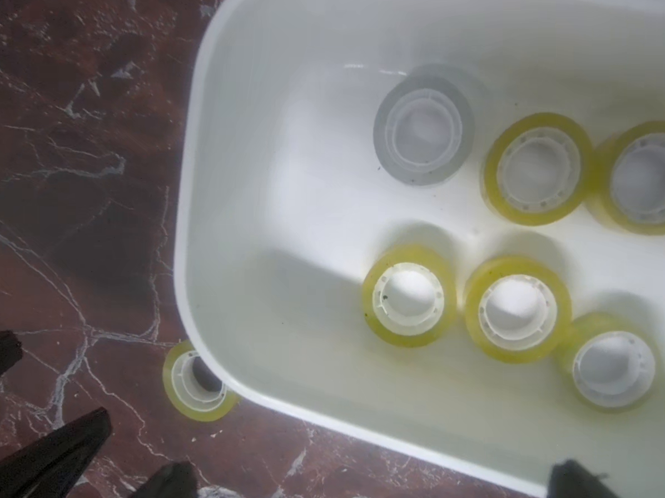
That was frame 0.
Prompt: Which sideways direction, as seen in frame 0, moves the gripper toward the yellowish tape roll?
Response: right

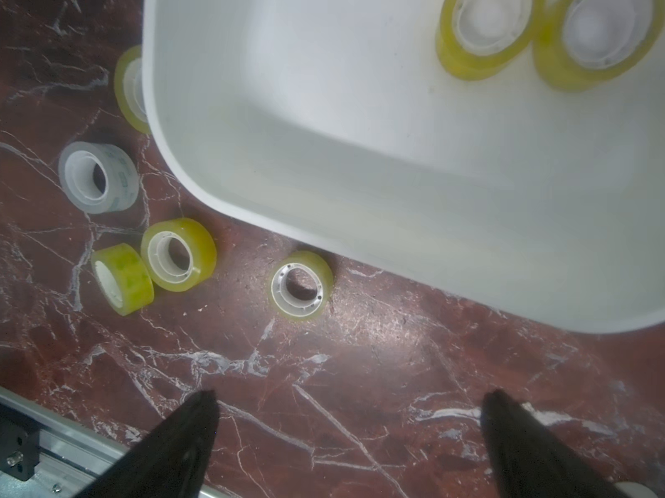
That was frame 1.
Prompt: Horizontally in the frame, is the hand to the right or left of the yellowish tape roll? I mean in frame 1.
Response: right

